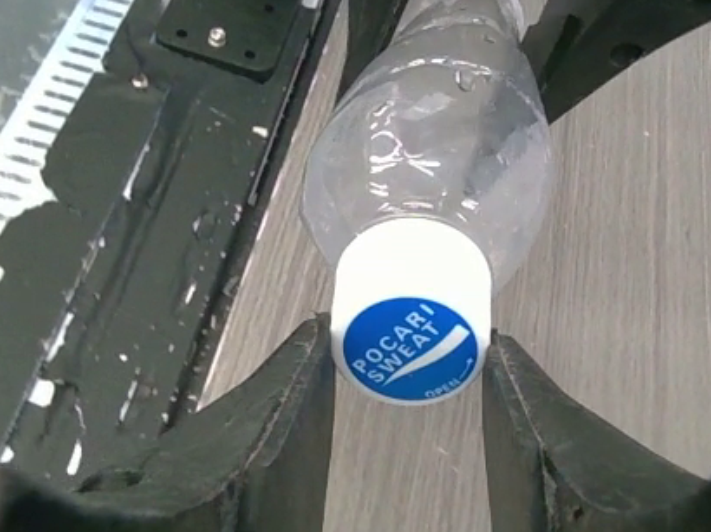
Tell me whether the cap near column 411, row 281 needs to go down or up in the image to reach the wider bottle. Up
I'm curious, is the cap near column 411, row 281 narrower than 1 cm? Nope
